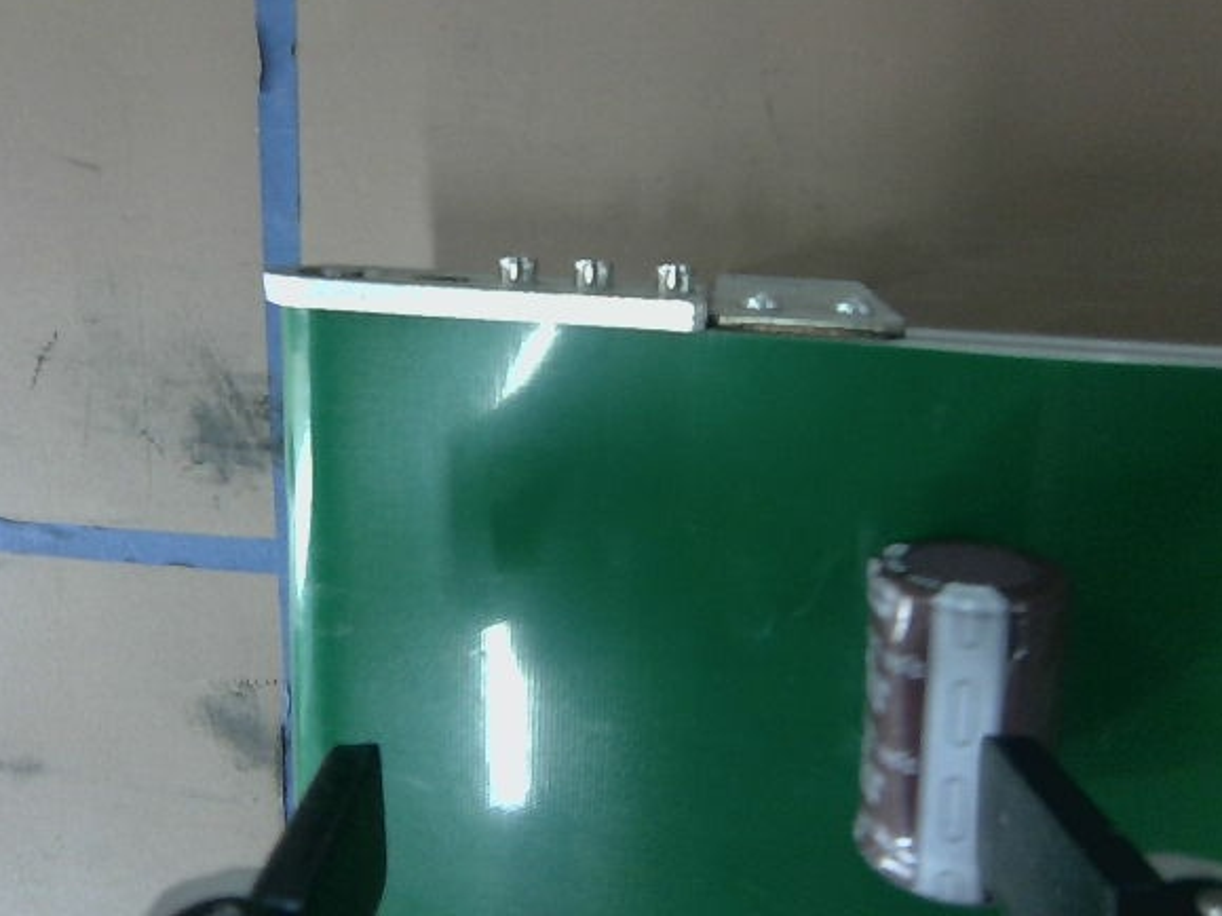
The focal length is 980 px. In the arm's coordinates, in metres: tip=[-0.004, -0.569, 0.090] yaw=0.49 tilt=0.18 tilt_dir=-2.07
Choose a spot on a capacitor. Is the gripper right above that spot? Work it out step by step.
Capacitor: pixel (963, 615)
Where the gripper would land: (682, 687)
Error right in the image ~ 0.045 m
Error up in the image ~ 0.025 m
Image right, in the arm's axes = (cos(yaw), sin(yaw)) = (cos(0.49), sin(0.49)) = (0.882, 0.471)
Image up, in the arm's axes = (-sin(yaw), cos(yaw)) = (-0.471, 0.882)
Move = error right * image right + error up * image up = 0.045 * (0.882, 0.471) + 0.025 * (-0.471, 0.882) = (0.028, 0.043) m
Target = tip + move = (-0.004, -0.569) + (0.028, 0.043) = (0.024, -0.526) m
Length of the move = sqrt(0.028**2 + 0.043**2) = 0.051 m
Lined up (within 0.02 m)? 0.051 >= 0.02, so no
